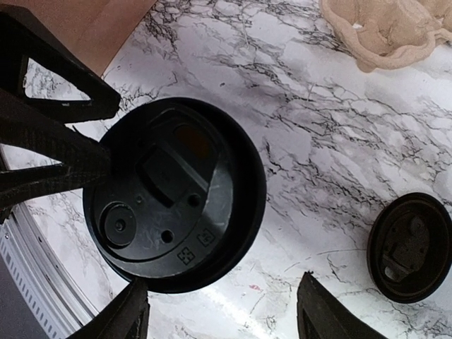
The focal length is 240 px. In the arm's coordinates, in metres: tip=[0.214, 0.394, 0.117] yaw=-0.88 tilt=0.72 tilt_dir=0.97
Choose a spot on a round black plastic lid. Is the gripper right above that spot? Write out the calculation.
Round black plastic lid: at (410, 239)
Going straight down, the gripper lands at: (251, 257)
Gap right in the picture: about 0.142 m
Gap up in the picture: about 0.003 m
Picture right, in the arm's axes = (cos(yaw), sin(yaw)) = (cos(-0.88), sin(-0.88)) = (0.637, -0.771)
Picture up, in the arm's axes = (-sin(yaw), cos(yaw)) = (0.771, 0.637)
Move = gap right * picture right + gap up * picture up = 0.142 * (0.637, -0.771) + 0.003 * (0.771, 0.637) = (0.093, -0.108) m
New position = tip + move = (0.214, 0.394) + (0.093, -0.108) = (0.307, 0.286) m
Distance to move = sqrt(0.093^2 + (-0.108)^2) = 0.143 m
Lined up (within 0.02 m)? 0.143 >= 0.02, so no
